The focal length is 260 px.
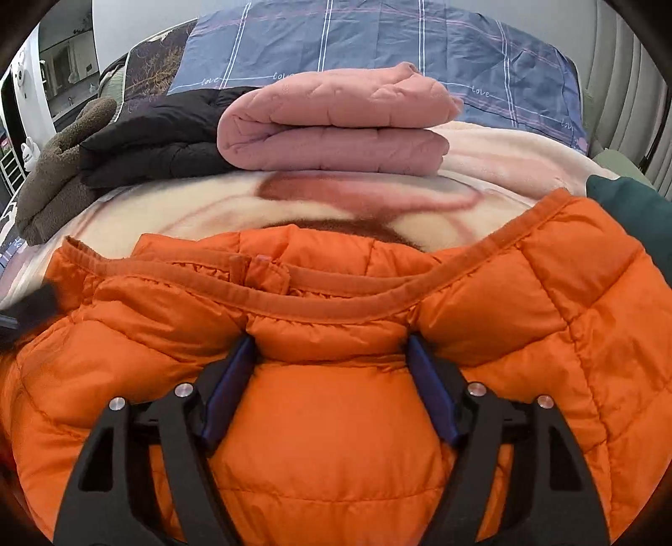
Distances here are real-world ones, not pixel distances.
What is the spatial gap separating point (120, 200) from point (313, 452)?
0.320 meters

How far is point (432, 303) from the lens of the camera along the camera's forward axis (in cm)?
9.7

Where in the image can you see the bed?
(168, 210)

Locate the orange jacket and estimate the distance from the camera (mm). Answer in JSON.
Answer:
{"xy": [336, 420], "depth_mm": 75}

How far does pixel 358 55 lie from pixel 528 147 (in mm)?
557

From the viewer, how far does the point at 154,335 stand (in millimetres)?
85

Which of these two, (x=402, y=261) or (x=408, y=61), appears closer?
(x=402, y=261)

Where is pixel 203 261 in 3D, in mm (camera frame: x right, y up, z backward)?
(-57, 5, -103)

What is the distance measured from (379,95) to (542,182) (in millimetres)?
335

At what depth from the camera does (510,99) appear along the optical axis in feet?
1.746

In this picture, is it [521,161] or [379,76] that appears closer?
[379,76]

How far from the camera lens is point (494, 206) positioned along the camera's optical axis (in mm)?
187

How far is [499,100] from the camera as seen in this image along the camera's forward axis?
1.777ft

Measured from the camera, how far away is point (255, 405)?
0.080 metres

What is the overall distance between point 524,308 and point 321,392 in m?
0.083

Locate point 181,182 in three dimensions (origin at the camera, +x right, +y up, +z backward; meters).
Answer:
(-0.152, 0.091, -0.217)

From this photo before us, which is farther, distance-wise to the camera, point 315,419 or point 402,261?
point 402,261

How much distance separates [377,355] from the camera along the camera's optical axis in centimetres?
10.3

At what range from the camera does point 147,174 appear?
0.675 ft
